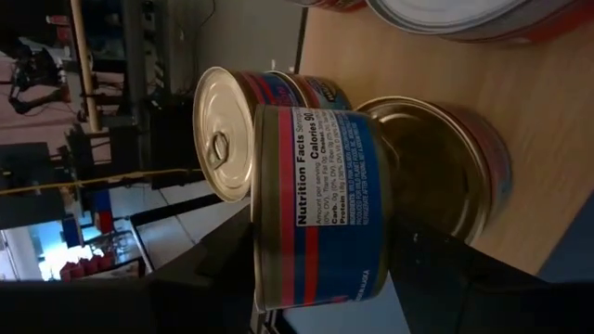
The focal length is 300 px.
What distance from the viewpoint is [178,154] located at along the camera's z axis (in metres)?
1.998

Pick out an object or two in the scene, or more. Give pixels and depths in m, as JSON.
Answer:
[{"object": "shelf", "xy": [520, 121], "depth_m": 0.134}, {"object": "can", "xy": [316, 204], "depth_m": 0.090}]

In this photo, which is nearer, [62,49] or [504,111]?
[504,111]

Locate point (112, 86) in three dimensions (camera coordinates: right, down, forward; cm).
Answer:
(-144.9, -64.8, 231.9)

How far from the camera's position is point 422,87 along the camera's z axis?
166 millimetres

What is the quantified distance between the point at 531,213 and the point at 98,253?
17.249ft

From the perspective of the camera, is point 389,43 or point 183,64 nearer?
point 389,43

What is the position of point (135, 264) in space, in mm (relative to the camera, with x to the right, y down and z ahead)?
(-2487, 1439, 4528)

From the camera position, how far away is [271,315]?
1.343ft

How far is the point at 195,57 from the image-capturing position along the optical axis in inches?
92.29

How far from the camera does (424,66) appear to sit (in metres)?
0.163

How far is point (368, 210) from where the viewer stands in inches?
3.65

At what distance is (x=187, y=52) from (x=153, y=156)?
3.378 feet

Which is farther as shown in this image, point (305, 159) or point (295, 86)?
point (295, 86)

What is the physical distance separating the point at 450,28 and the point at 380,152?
0.046 meters

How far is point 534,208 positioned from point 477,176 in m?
0.045

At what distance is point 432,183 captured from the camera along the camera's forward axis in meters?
0.129

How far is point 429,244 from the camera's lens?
0.247 ft
